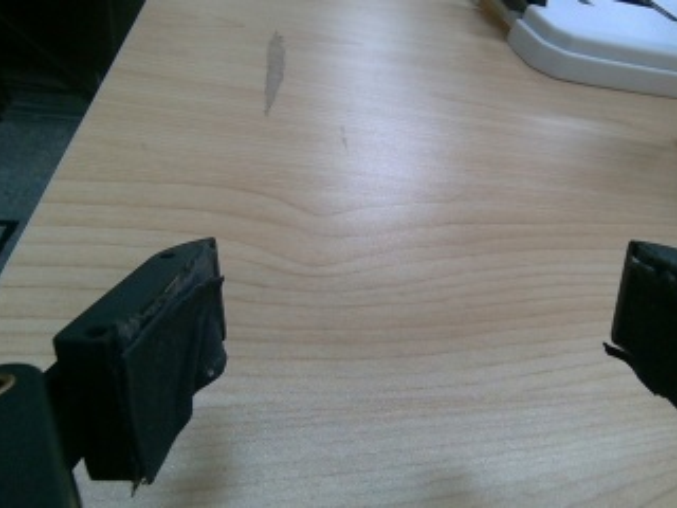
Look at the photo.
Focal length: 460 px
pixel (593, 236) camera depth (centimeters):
18.6
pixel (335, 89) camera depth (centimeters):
23.2
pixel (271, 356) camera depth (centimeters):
12.5
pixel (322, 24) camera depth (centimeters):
28.7
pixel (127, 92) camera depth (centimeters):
19.9
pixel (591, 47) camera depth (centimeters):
28.7
